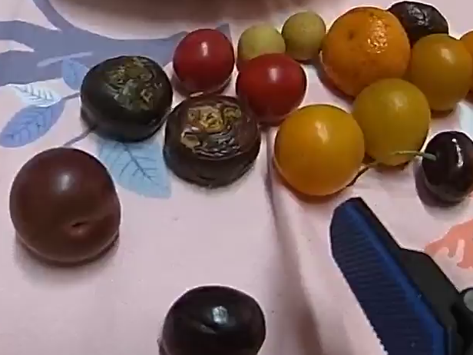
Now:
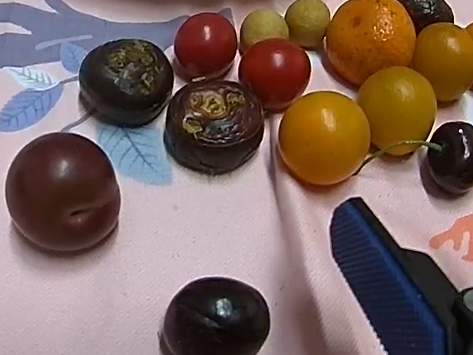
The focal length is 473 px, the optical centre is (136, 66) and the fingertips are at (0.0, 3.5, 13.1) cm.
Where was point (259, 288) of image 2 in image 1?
[255, 296]
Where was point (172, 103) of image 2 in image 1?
[171, 118]
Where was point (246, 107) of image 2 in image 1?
[242, 121]
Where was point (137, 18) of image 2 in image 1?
[137, 34]
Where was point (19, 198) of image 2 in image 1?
[22, 211]
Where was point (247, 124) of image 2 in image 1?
[244, 137]
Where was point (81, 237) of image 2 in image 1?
[82, 248]
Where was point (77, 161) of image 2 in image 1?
[78, 175]
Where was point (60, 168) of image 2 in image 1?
[61, 182]
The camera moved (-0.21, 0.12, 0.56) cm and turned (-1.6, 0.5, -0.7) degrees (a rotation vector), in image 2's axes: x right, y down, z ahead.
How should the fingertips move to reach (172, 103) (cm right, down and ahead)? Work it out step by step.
Match in image 1: (171, 118)
Lens distortion: small
Without the rotation = (171, 118) rotated by (1.6, -0.5, 0.7) degrees = (166, 105)
Disparity in x = 166 - 172 = -6 px, too small to triangulate
Estimated depth ~ 19.0 cm
Right of the camera = (x - centre x) * depth / focal length = (172 - 136) * 19.0 / 473 = 1.4 cm
Down from the camera = (y - centre y) * depth / focal length = (103 - 66) * 19.0 / 473 = 1.5 cm
Offset = (right, down, depth) - fingertips = (1.4, 1.5, 19.0) - (0.0, 3.5, 13.1) = (1.4, -2.0, 5.9) cm
Would closing now pinch that exact spot? no
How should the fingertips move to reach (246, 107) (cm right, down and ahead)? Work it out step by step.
Match in image 1: (242, 121)
Lens distortion: small
Without the rotation = (242, 121) rotated by (1.6, -0.5, 0.7) degrees = (237, 109)
Disparity in x = 237 - 246 = -9 px, too small to triangulate
Estimated depth ~ 18.3 cm
Right of the camera = (x - centre x) * depth / focal length = (246 - 136) * 18.3 / 473 = 4.3 cm
Down from the camera = (y - centre y) * depth / focal length = (107 - 66) * 18.3 / 473 = 1.6 cm
Offset = (right, down, depth) - fingertips = (4.3, 1.6, 18.3) - (0.0, 3.5, 13.1) = (4.3, -1.9, 5.2) cm
Would closing now pinch that exact spot? no
